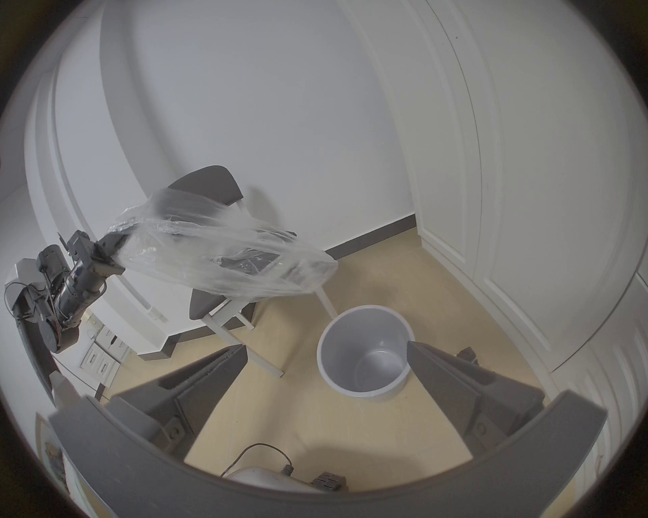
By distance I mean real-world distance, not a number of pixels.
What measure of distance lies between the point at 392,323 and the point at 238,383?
73.0 centimetres

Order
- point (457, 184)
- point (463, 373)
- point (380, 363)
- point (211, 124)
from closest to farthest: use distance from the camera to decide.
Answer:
1. point (463, 373)
2. point (457, 184)
3. point (380, 363)
4. point (211, 124)

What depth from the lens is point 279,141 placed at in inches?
28.60

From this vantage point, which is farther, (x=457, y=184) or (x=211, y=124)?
(x=211, y=124)

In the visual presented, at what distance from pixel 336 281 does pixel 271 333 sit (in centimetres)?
44.2

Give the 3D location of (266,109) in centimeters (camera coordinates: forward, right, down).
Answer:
(63.4, -26.9, -70.6)

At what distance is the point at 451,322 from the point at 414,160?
607mm

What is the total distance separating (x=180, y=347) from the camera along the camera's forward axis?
1006 millimetres

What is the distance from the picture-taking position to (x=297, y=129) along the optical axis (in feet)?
2.309

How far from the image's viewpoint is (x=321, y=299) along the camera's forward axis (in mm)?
675

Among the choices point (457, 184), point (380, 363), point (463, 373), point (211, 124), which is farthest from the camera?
point (211, 124)

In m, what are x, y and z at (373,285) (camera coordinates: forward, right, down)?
(0.816, 0.241, 0.122)

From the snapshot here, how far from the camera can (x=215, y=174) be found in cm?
62.7

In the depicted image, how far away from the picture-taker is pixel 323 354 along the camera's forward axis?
401 millimetres

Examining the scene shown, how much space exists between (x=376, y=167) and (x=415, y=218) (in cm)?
41.3

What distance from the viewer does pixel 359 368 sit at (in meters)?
0.529

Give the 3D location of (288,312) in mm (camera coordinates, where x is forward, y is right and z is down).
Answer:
(905, -189, 283)

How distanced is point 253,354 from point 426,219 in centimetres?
86.9

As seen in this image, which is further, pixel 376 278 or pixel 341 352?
pixel 376 278

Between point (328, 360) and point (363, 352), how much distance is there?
188mm

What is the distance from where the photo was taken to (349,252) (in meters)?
1.085

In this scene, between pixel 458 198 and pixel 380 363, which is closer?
pixel 458 198

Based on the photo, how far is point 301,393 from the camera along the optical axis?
536 mm
